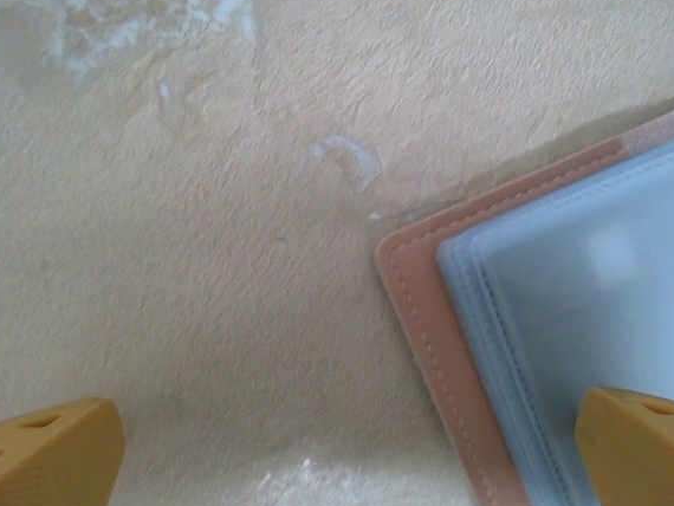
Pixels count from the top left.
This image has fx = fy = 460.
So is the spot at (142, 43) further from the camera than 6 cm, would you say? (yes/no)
yes
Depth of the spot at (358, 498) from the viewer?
Depth: 10.6 cm.
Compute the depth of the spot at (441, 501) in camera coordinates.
Roughly 10.7 cm.
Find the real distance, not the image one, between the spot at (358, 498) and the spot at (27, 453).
Looks like 6.8 cm.
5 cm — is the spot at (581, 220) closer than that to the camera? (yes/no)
no
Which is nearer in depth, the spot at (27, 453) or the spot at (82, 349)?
The spot at (27, 453) is closer to the camera.
